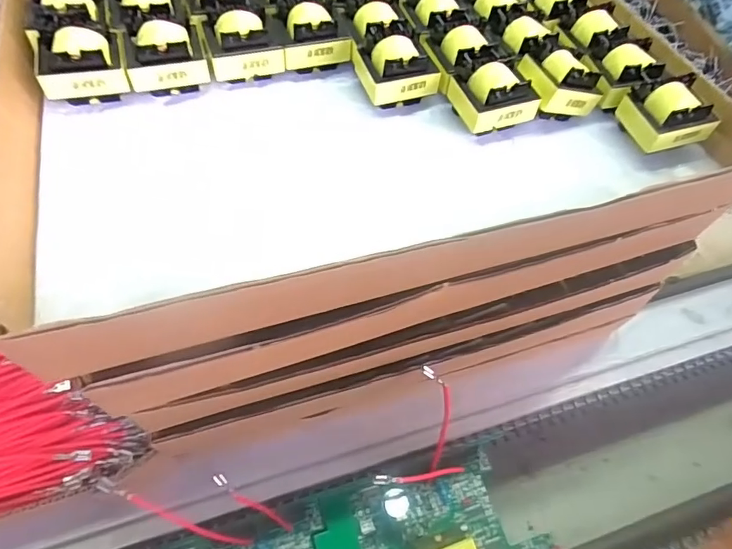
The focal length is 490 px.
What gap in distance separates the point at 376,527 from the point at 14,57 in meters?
0.304

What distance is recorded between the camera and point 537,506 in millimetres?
396

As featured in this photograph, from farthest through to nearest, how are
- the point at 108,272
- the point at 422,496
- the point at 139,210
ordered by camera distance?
the point at 422,496, the point at 139,210, the point at 108,272

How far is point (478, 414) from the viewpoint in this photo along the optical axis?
326 millimetres

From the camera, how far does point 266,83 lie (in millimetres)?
254

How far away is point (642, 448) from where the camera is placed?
0.425m

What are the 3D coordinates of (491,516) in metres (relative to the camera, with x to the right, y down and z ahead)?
(0.077, 0.149, 0.300)

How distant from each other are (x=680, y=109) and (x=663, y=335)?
20.3 cm

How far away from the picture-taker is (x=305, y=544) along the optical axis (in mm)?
289

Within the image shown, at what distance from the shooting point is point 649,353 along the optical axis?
35.1 cm

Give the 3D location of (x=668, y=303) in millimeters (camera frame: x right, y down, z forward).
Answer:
(240, 23, 383)

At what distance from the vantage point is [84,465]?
0.873ft

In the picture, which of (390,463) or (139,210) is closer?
(139,210)

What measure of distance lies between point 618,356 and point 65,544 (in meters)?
0.366

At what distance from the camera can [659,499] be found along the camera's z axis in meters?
0.407

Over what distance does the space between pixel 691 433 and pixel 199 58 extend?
48.5cm

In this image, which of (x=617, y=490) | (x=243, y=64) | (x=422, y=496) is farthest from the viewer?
(x=617, y=490)

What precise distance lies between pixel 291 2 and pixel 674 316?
345 millimetres

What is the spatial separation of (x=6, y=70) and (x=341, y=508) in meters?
0.282

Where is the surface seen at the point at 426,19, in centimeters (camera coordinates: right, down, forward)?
(3.2, -13.3, 25.6)

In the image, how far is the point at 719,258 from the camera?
1.438ft

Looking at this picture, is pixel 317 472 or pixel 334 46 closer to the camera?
pixel 334 46

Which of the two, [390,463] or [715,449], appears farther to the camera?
[715,449]
